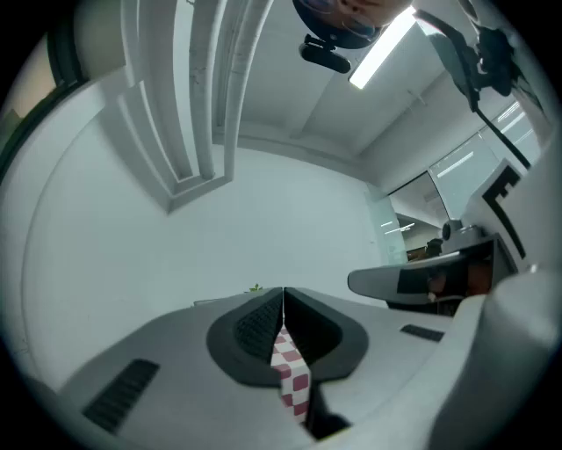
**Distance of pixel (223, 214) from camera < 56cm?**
No.

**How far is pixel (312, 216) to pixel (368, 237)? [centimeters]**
~96.9cm.

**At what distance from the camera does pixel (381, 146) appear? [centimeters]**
~218.9cm.

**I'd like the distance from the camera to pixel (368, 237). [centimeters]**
~166.7cm.

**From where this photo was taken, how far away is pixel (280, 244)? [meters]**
~1.160m.

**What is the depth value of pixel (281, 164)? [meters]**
~1.502m.

